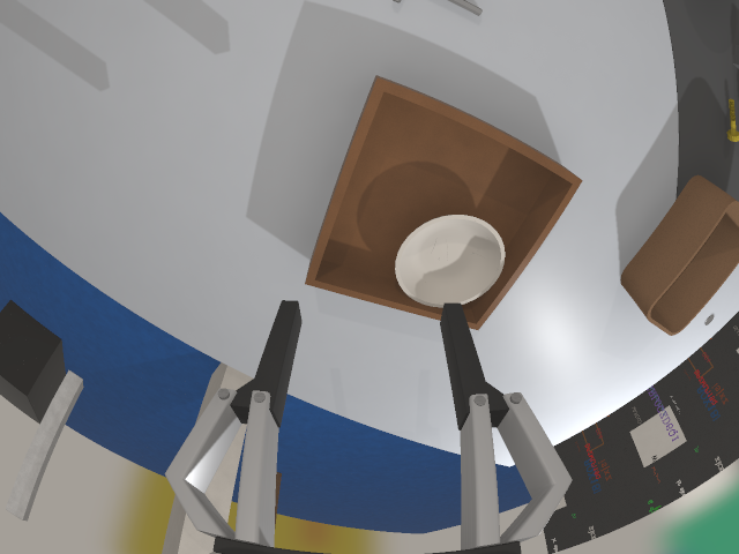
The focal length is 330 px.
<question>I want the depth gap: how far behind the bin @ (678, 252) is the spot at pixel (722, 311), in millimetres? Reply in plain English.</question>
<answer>I'd say 105 mm.</answer>
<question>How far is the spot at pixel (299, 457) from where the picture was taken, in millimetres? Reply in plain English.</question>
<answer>Somewhere near 2073 mm.</answer>
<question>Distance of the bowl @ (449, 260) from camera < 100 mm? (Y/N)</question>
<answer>N</answer>
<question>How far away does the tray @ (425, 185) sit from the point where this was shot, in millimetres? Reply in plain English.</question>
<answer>Somewhere near 207 mm.</answer>
